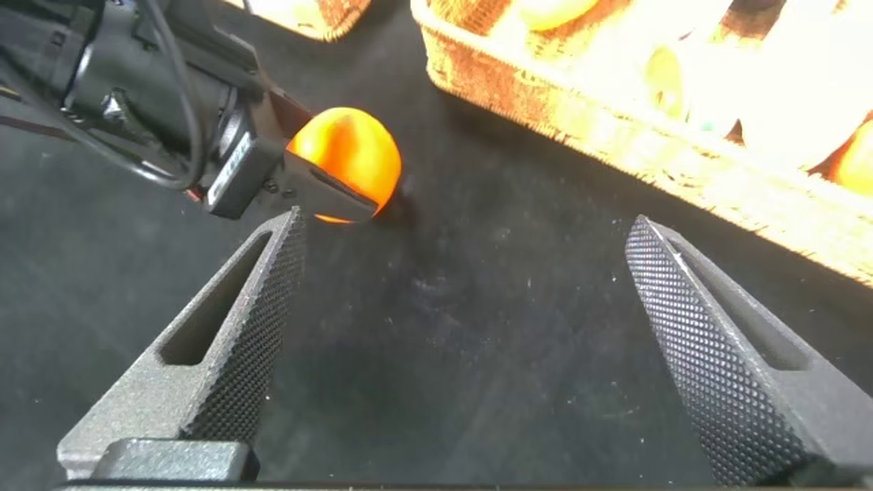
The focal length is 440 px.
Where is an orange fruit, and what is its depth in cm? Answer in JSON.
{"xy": [344, 141], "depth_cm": 25.9}
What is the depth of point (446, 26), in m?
0.29
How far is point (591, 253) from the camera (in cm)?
30.1
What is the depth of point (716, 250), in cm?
28.9
